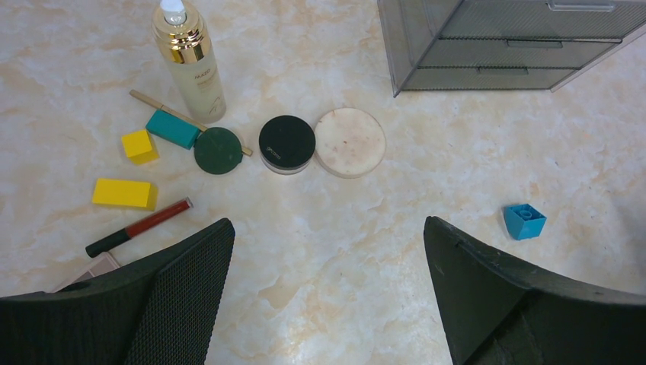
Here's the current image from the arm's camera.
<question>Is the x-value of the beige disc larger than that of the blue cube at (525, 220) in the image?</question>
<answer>No</answer>
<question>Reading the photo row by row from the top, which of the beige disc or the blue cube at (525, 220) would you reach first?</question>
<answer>The beige disc</answer>
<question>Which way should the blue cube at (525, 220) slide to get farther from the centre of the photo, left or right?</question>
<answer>Right</answer>
